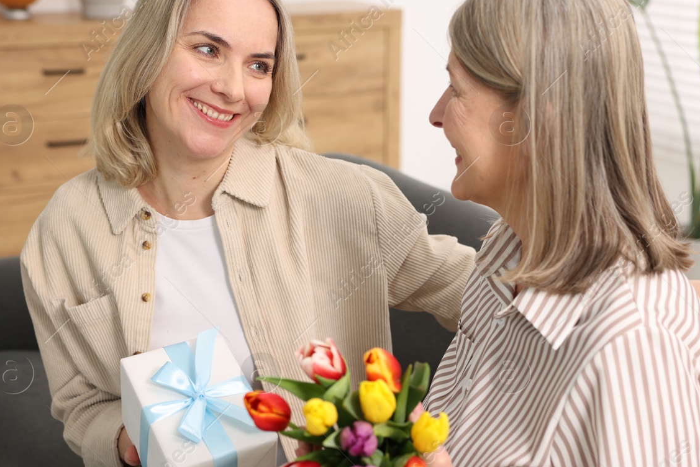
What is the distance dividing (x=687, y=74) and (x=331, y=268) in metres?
3.57

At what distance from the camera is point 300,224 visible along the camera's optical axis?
5.49 feet

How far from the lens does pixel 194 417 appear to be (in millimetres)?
1303

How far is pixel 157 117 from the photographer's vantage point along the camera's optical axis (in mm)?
1622

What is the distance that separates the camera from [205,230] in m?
1.64

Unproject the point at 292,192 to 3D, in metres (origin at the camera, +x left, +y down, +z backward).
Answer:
(0.11, -0.08, -1.68)

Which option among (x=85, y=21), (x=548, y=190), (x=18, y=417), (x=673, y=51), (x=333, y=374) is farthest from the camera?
(x=673, y=51)

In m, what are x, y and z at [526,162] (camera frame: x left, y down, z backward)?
(-0.22, -0.09, -1.13)

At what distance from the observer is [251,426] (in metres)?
1.33

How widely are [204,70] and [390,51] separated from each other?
297 centimetres

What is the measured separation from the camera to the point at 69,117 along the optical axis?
12.7ft

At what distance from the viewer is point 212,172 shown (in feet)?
5.44

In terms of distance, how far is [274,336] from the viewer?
5.28 ft

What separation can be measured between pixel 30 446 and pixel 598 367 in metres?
1.46

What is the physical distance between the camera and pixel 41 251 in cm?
166

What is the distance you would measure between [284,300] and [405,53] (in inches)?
149

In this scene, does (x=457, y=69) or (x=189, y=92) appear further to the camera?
(x=189, y=92)

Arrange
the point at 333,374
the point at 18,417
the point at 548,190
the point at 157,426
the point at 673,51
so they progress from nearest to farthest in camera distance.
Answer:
the point at 333,374
the point at 548,190
the point at 157,426
the point at 18,417
the point at 673,51

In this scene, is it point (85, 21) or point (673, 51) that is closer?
point (85, 21)

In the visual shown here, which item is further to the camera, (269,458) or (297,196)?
(297,196)

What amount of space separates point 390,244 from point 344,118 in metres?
2.85

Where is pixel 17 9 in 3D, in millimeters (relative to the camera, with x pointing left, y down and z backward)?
(1453, -978, -3999)

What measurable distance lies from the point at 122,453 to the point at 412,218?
26.0 inches
